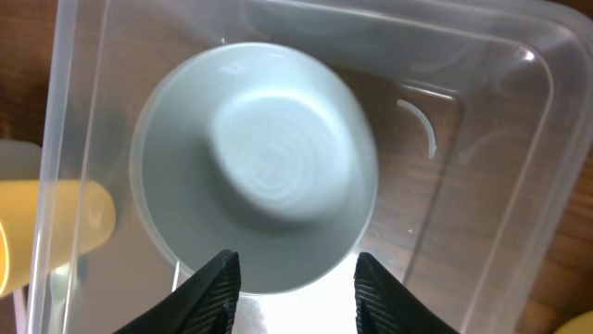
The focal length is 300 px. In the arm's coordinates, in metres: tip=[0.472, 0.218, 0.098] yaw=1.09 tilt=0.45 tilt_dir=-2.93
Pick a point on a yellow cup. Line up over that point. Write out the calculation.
Yellow cup: at (19, 191)
Spot straight below the gripper: (331, 223)
Gap right in the image: about -0.204 m
Gap up in the image: about 0.008 m
Image right, in the arm's axes = (cos(yaw), sin(yaw)) = (cos(1.09), sin(1.09)) = (0.462, 0.887)
Image up, in the arm's axes = (-sin(yaw), cos(yaw)) = (-0.887, 0.462)
Move = gap right * image right + gap up * image up = -0.204 * (0.462, 0.887) + 0.008 * (-0.887, 0.462) = (-0.101, -0.177) m
New position = tip + move = (0.472, 0.218) + (-0.101, -0.177) = (0.371, 0.041) m
Length of the move = sqrt((-0.101)^2 + (-0.177)^2) = 0.204 m
Already lined up (within 0.02 m)? 0.204 >= 0.02, so no
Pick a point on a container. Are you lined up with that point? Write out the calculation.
Container: at (483, 61)
Spot straight below the gripper: (331, 223)
Gap right in the image: about 0.075 m
Gap up in the image: about 0.087 m
Image right, in the arm's axes = (cos(yaw), sin(yaw)) = (cos(1.09), sin(1.09)) = (0.462, 0.887)
Image up, in the arm's axes = (-sin(yaw), cos(yaw)) = (-0.887, 0.462)
Move = gap right * image right + gap up * image up = 0.075 * (0.462, 0.887) + 0.087 * (-0.887, 0.462) = (-0.043, 0.107) m
New position = tip + move = (0.472, 0.218) + (-0.043, 0.107) = (0.429, 0.325) m
Length of the move = sqrt((-0.043)^2 + 0.107^2) = 0.115 m
Lined up (within 0.02 m)? 0.115 >= 0.02, so no
